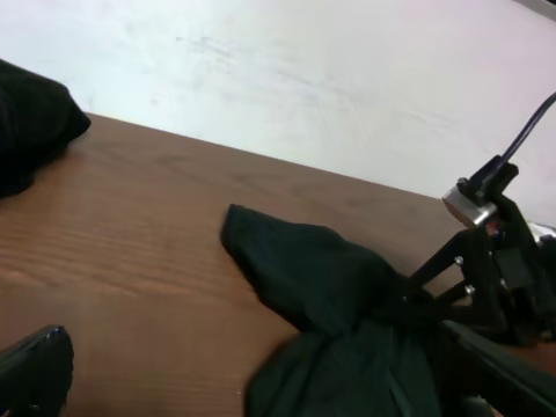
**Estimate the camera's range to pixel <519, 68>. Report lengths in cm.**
70.6 centimeters.

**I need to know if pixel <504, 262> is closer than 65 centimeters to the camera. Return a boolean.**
True

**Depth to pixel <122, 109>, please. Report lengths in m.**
0.557 meters.

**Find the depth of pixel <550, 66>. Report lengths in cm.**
72.1 centimeters.

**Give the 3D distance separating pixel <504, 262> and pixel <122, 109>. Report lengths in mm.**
523 millimeters.

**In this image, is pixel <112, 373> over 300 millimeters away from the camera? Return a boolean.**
False

